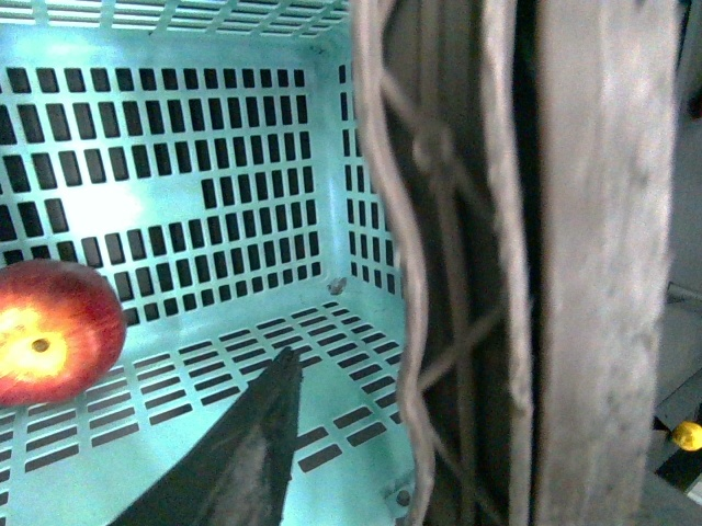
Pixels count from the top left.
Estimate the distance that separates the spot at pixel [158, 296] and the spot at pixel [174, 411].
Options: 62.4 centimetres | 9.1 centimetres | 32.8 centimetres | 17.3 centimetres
9.1 centimetres

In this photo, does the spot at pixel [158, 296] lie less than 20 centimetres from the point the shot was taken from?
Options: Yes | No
No

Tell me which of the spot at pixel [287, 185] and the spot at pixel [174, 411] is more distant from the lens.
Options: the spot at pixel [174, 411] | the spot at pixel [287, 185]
the spot at pixel [287, 185]

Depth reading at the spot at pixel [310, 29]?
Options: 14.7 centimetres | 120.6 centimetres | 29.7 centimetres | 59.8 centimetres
29.7 centimetres

